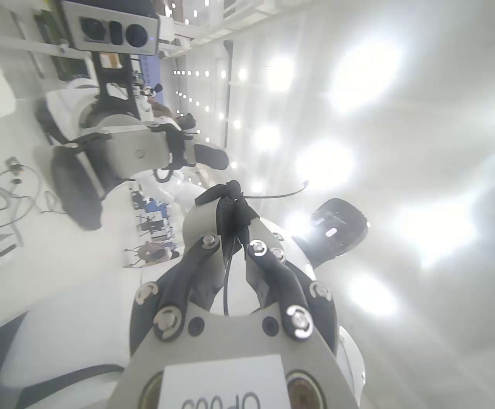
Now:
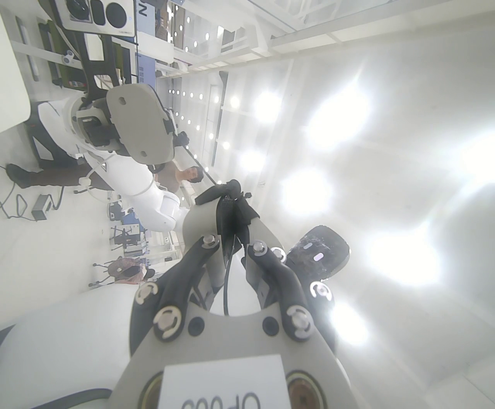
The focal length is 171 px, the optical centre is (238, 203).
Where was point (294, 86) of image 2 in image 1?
[308, 45]
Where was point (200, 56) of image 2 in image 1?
[202, 27]
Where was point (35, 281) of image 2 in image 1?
[77, 265]
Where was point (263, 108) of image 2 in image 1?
[274, 77]
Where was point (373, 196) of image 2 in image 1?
[403, 163]
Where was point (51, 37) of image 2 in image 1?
[48, 29]
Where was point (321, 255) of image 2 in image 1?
[334, 230]
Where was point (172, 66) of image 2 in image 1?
[174, 43]
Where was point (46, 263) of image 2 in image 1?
[84, 250]
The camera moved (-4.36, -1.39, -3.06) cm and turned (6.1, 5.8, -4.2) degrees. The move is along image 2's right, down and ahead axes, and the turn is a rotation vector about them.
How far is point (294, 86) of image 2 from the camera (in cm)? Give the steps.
Same point in image 1: (308, 45)
Lens distortion: small
Corrected for the turn = (308, 45) rotated by (-6.1, -5.8, 4.2) degrees = (293, 85)
Disparity in x = 293 − 294 = -1 px, too small to triangulate
Estimated depth ≈ 375.8 cm
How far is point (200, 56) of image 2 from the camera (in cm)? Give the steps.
Same point in image 1: (202, 27)
Lens distortion: small
Corrected for the turn = (202, 27) rotated by (-6.1, -5.8, 4.2) degrees = (199, 55)
Disparity in x = 199 − 200 = -1 px, too small to triangulate
Estimated depth ≈ 577.1 cm
